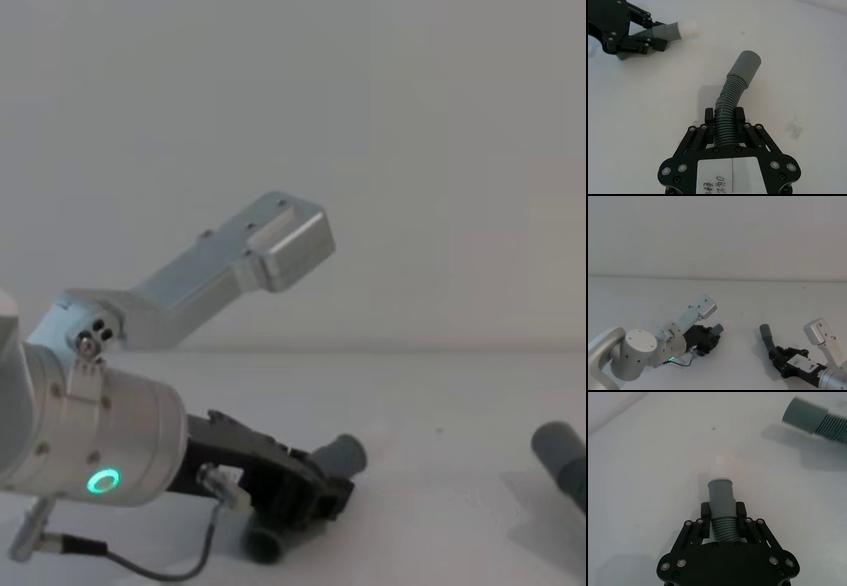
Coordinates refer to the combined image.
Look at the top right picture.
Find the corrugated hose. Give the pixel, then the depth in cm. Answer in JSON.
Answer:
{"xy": [726, 117], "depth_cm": 15.9}

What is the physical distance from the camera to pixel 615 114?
0.601 feet

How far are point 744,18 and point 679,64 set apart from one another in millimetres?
128

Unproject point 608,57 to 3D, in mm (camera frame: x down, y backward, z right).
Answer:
(-57, -225, -156)

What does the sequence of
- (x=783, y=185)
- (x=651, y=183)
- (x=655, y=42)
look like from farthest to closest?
1. (x=655, y=42)
2. (x=651, y=183)
3. (x=783, y=185)

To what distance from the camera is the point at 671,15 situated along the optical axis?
26.3 cm

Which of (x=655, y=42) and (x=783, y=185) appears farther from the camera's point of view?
(x=655, y=42)

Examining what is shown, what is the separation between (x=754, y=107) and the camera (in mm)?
176

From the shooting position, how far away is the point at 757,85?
0.621ft

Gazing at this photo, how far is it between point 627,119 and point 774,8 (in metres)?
0.272

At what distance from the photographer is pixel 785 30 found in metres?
0.232

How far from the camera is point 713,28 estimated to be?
9.56 inches

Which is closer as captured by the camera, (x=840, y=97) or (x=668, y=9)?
(x=840, y=97)

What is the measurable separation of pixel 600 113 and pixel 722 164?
0.164 m

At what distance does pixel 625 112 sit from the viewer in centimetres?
18.3

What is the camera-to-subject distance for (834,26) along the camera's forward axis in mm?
232

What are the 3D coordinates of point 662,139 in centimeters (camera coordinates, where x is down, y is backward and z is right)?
(4.5, -16.6, -5.8)

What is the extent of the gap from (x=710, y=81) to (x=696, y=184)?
0.126 meters
